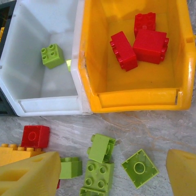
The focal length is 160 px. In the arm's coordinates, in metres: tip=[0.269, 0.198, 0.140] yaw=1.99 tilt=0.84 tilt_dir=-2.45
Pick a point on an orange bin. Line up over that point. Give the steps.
Orange bin: pixel (137, 98)
Going straight down, the gripper lands at: (139, 157)
Offset right in the picture ≈ 0.006 m
Offset up in the picture ≈ 0.067 m
Picture right, in the arm's axes = (cos(yaw), sin(yaw)) = (cos(1.99), sin(1.99)) = (-0.407, 0.913)
Picture up, in the arm's axes = (-sin(yaw), cos(yaw)) = (-0.913, -0.407)
Move = offset right × picture right + offset up × picture up = 0.006 × (-0.407, 0.913) + 0.067 × (-0.913, -0.407) = (-0.064, -0.022) m
Goal = tip + move = (0.269, 0.198) + (-0.064, -0.022) = (0.205, 0.176) m
Distance to move = √((-0.064)² + (-0.022)²) = 0.068 m
Lined up before moving (within 0.02 m)? 0.068 ≥ 0.02, so no
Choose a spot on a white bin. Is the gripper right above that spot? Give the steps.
White bin: pixel (47, 104)
Going straight down, the gripper lands at: (139, 157)
Offset right in the picture ≈ -0.117 m
Offset up in the picture ≈ 0.072 m
Picture right, in the arm's axes = (cos(yaw), sin(yaw)) = (cos(1.99), sin(1.99)) = (-0.407, 0.913)
Picture up, in the arm's axes = (-sin(yaw), cos(yaw)) = (-0.913, -0.407)
Move = offset right × picture right + offset up × picture up = -0.117 × (-0.407, 0.913) + 0.072 × (-0.913, -0.407) = (-0.018, -0.136) m
Goal = tip + move = (0.269, 0.198) + (-0.018, -0.136) = (0.251, 0.062) m
Distance to move = √((-0.018)² + (-0.136)²) = 0.137 m
Lined up (within 0.02 m)? 0.137 ≥ 0.02, so no
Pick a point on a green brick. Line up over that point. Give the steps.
Green brick: pixel (52, 55)
Going straight down, the gripper lands at: (139, 157)
Offset right in the picture ≈ -0.129 m
Offset up in the picture ≈ 0.163 m
Picture right, in the arm's axes = (cos(yaw), sin(yaw)) = (cos(1.99), sin(1.99)) = (-0.407, 0.913)
Picture up, in the arm's axes = (-sin(yaw), cos(yaw)) = (-0.913, -0.407)
Move = offset right × picture right + offset up × picture up = -0.129 × (-0.407, 0.913) + 0.163 × (-0.913, -0.407) = (-0.096, -0.184) m
Goal = tip + move = (0.269, 0.198) + (-0.096, -0.184) = (0.173, 0.014) m
Distance to move = √((-0.096)² + (-0.184)²) = 0.208 m
Lined up before moving (within 0.02 m)? 0.208 ≥ 0.02, so no
